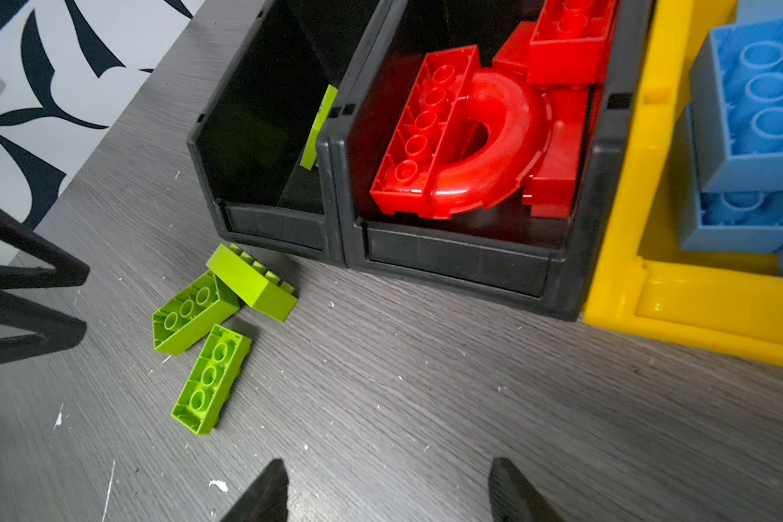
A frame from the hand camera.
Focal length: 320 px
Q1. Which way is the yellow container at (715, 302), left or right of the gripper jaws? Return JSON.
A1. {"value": "right"}

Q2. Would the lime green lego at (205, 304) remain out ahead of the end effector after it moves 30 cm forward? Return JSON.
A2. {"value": false}

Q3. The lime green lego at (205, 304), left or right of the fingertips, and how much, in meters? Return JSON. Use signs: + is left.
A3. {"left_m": 0.135}

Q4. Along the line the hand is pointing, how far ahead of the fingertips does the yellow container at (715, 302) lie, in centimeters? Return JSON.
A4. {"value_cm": 3.3}

